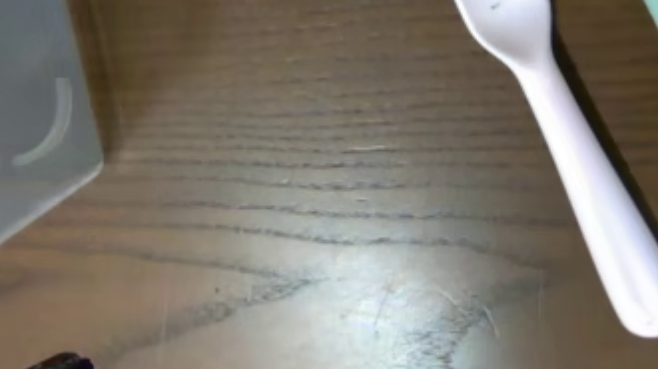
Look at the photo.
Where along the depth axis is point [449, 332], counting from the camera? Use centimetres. 23.1 centimetres
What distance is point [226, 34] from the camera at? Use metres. 0.215 metres
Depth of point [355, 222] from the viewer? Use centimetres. 22.5 centimetres
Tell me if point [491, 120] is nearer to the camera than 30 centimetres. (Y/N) Y
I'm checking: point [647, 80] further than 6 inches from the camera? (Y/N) Y
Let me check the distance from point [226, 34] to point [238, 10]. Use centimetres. 0.9 centimetres
